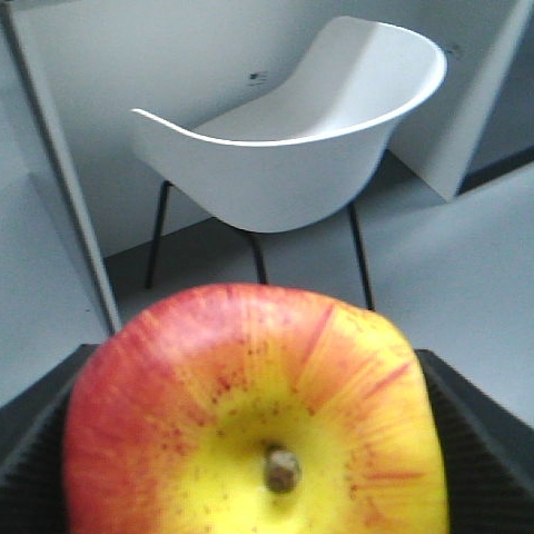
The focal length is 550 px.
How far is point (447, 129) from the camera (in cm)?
172.9
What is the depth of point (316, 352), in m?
0.10
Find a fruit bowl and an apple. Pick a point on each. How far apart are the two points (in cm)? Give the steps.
Fruit bowl: pixel (503, 467), depth ≈ 7.8 cm
Apple: pixel (251, 408), depth ≈ 9.4 cm
Offset across the image ≈ 3.6 cm
Depth offset = 9.4 - 7.8 = 1.6 cm
Total distance = sqrt(offset across the image^2 + depth offset^2) = sqrt(3.6^2 + 1.6^2) = 3.9 cm
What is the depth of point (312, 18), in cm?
142.0
